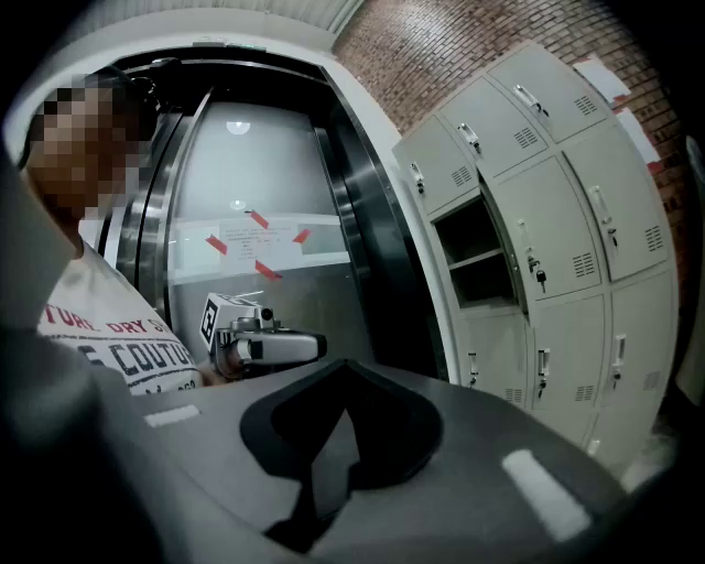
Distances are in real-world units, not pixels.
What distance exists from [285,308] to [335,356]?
0.837ft

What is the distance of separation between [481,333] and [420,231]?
1.692 feet

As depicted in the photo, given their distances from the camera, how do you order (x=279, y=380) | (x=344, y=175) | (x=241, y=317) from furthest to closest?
(x=344, y=175)
(x=241, y=317)
(x=279, y=380)

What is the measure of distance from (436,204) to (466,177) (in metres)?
0.17

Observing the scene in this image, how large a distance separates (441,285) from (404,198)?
447mm

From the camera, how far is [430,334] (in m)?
0.56

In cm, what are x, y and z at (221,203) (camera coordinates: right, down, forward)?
(-49.7, -29.2, 50.4)

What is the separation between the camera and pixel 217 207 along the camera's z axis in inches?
19.34

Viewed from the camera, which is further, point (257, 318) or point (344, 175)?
point (344, 175)

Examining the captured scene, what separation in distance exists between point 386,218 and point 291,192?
43.6cm

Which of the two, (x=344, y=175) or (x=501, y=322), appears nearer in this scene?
(x=501, y=322)

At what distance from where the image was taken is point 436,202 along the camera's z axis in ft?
2.10

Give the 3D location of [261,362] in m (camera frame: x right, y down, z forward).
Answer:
(-0.094, 0.086, 0.149)

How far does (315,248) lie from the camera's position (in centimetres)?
66.6

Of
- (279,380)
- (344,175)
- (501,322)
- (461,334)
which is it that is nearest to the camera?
(279,380)

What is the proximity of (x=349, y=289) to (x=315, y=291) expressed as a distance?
0.500ft

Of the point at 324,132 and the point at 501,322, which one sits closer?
the point at 501,322

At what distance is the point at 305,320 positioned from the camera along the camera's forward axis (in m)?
0.57

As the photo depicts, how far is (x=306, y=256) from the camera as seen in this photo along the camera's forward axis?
25.07 inches

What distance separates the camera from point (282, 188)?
65.2 centimetres

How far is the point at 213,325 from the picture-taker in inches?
6.58

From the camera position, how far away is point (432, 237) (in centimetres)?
69.0

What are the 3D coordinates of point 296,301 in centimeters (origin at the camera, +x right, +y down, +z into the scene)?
(-20.0, 7.6, 57.4)
